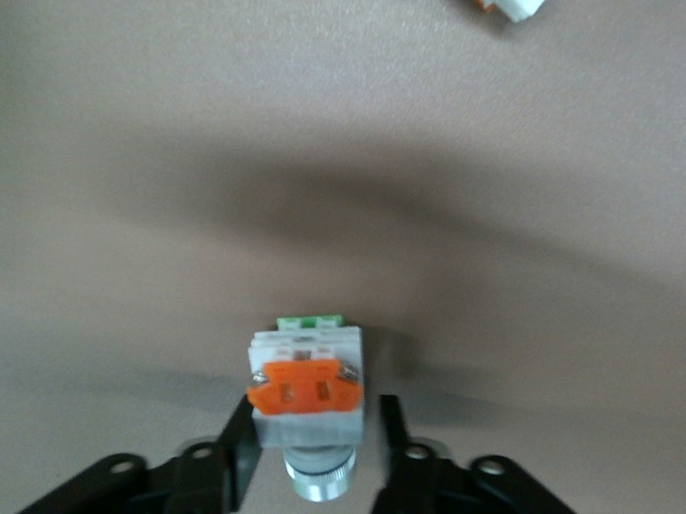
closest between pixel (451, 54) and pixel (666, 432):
Pixel (451, 54)
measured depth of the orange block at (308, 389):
12.8 centimeters
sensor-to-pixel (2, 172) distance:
13.1 centimeters
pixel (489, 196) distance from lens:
13.2 centimeters
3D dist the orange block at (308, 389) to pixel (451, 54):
10.7 centimeters
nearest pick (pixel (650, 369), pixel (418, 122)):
Pixel (418, 122)
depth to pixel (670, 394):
15.9 centimeters
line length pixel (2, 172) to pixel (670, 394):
24.9 centimeters
